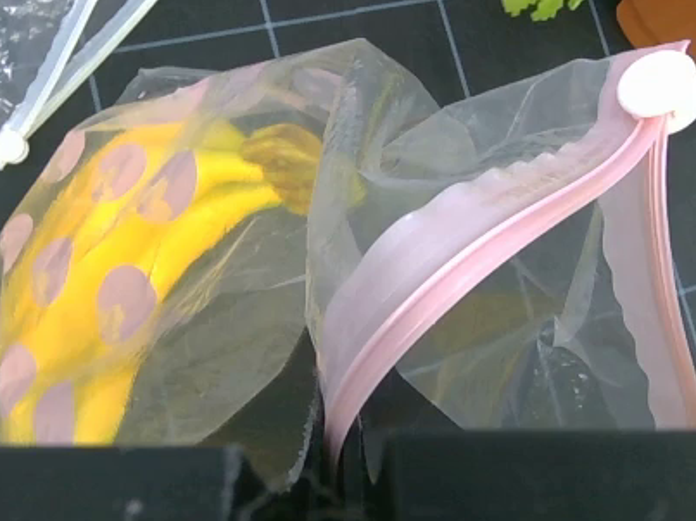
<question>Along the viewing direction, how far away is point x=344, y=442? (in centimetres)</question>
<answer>8.5 centimetres.</answer>
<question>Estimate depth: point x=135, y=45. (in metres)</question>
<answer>0.378 metres.</answer>
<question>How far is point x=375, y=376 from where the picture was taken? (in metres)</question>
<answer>0.104 metres.</answer>
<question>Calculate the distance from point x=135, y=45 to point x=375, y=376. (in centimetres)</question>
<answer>33.0 centimetres.</answer>
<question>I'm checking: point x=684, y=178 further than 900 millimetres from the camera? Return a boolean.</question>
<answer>False</answer>
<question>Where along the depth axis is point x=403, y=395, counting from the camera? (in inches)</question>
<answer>3.9 inches.</answer>
